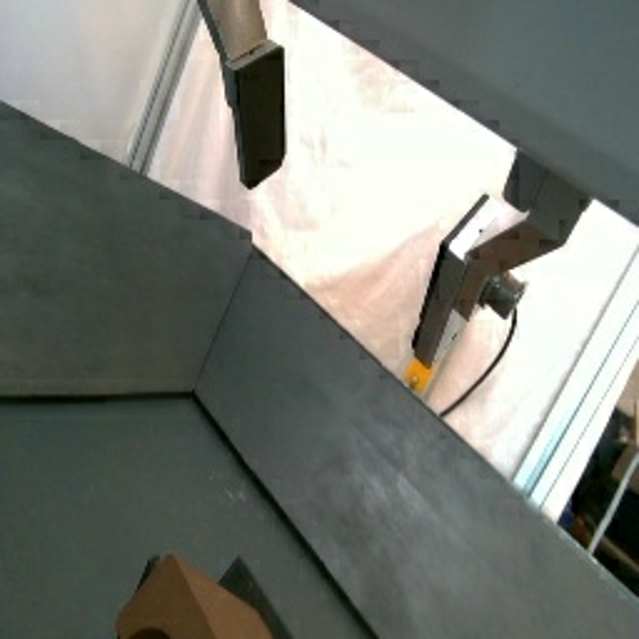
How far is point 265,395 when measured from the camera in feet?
1.67

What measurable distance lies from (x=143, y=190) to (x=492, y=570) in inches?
20.20

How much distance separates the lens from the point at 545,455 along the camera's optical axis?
1.598 feet

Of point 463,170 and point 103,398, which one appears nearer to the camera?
point 103,398

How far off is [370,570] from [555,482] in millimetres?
259

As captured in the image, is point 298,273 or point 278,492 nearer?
point 278,492

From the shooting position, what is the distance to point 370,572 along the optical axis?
39.9 centimetres

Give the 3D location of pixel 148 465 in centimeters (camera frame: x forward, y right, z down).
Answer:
(38.1, -16.0, 10.5)

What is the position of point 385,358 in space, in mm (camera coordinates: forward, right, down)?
(609, 114, 42)

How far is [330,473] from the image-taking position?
1.489 ft

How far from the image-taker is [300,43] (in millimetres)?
770

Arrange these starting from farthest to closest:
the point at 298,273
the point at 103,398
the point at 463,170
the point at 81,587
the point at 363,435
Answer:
the point at 298,273, the point at 463,170, the point at 363,435, the point at 103,398, the point at 81,587

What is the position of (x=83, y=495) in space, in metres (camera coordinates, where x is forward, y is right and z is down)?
(0.315, -0.186, 0.106)

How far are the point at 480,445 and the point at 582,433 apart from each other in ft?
0.41

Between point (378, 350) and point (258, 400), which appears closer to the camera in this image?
point (258, 400)

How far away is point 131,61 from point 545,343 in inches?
36.56

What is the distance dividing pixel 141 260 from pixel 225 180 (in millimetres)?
404

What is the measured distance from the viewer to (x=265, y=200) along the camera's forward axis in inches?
29.93

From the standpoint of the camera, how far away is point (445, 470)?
0.46 meters

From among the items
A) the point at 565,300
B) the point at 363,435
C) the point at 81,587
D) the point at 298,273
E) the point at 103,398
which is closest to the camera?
the point at 81,587

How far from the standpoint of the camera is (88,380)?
39.4 cm

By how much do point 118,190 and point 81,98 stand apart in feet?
1.66

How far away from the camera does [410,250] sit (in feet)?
1.98
